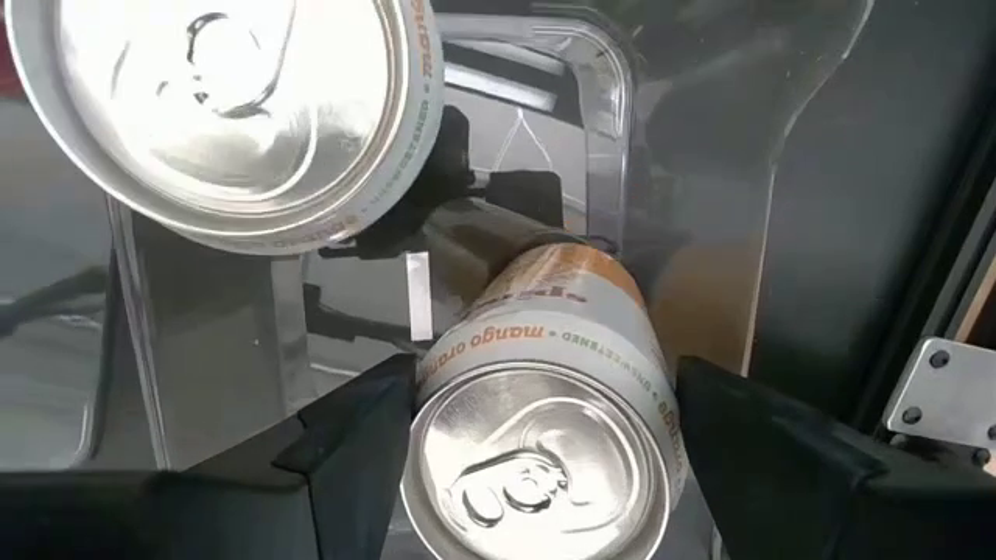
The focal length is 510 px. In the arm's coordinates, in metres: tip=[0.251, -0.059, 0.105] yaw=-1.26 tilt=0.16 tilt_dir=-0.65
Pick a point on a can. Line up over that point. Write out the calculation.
Can: at (548, 465)
Going straight down, the gripper lands at: (548, 367)
Error right in the picture ≈ -0.004 m
Error up in the picture ≈ -0.011 m
Picture right, in the arm's axes = (cos(yaw), sin(yaw)) = (cos(-1.26), sin(-1.26)) = (0.306, -0.952)
Picture up, in the arm's axes = (-sin(yaw), cos(yaw)) = (0.952, 0.306)
Move = error right · picture right + error up · picture up = -0.004 · (0.306, -0.952) + (-0.011) · (0.952, 0.306) = (-0.012, 0.000) m
Goal = tip + move = (0.251, -0.059) + (-0.012, 0.000) = (0.239, -0.059) m
Length of the move = √((-0.012)² + 0.000²) = 0.012 m
Lined up to begin with (within 0.02 m)? 0.012 < 0.02, so yes
